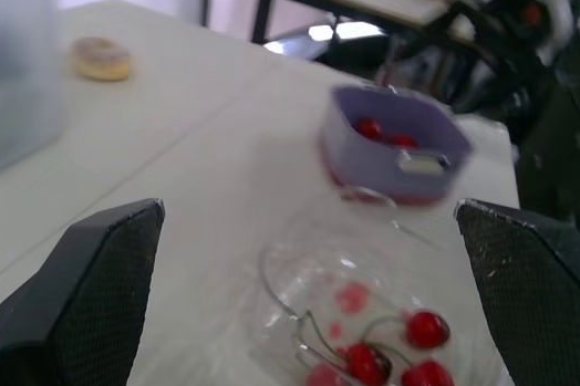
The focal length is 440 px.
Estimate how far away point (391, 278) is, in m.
0.367
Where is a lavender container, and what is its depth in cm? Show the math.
Location: (411, 175)
Endpoints: (325, 122), (461, 164)
Span in pixels = √((461 - 325)² + (164 - 122)²) = 142 px
True span ≈ 14.8 cm
Distance from the camera = focal length × true span / span in pixels = 440 × 14.8 / 142 = 45.9 cm
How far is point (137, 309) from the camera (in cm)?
8.2
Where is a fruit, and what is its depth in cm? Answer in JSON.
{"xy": [426, 379], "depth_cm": 27.3}
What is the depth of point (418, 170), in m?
0.439
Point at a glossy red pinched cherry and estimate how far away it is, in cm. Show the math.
Location: (366, 363)
Endpoints: (348, 349), (387, 380)
Span in pixels = √((387 - 348)² + (380 - 349)²) = 50 px
True span ≈ 3.1 cm
Distance from the camera = focal length × true span / span in pixels = 440 × 3.1 / 50 = 27.3 cm
